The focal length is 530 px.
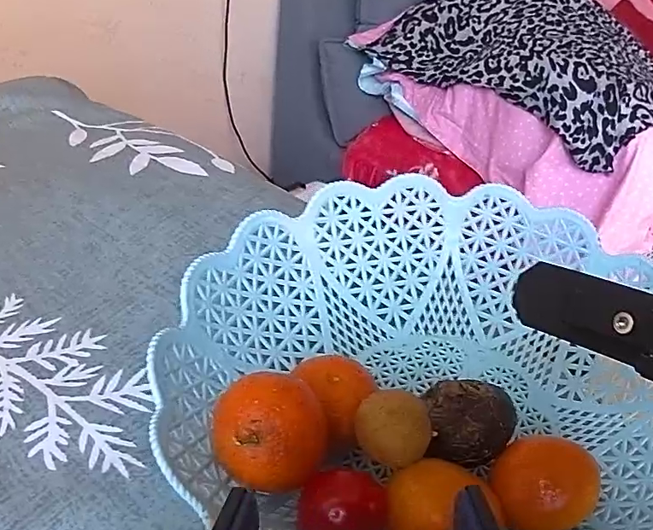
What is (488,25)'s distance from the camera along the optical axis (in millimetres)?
1336

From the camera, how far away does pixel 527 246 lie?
0.817 ft

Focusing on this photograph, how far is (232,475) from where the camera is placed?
0.501 ft

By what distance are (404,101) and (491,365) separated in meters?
1.27

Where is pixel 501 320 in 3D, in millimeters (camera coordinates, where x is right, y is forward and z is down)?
(86, 248, 26)

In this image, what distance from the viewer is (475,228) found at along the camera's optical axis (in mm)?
258

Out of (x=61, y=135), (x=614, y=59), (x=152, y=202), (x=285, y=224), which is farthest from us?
(x=614, y=59)

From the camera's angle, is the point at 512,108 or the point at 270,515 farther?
the point at 512,108

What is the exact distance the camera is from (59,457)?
18.4 cm

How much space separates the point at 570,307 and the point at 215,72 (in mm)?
1508

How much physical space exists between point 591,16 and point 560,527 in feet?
5.10

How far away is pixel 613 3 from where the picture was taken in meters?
1.76

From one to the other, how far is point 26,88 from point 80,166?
226 millimetres

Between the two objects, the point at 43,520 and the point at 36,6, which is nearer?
the point at 43,520

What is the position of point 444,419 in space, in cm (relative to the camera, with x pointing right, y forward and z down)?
(4.1, 17.4, 5.3)

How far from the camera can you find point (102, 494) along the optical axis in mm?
171

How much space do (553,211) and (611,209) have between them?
94.7 cm

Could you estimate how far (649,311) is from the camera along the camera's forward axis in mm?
102

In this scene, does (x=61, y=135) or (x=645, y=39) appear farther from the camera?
(x=645, y=39)

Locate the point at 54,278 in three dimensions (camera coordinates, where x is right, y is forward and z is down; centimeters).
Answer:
(-15.5, 27.3, 0.2)

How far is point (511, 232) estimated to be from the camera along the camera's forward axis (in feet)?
0.83

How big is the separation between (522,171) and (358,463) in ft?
3.75

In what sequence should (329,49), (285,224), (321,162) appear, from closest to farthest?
(285,224)
(329,49)
(321,162)
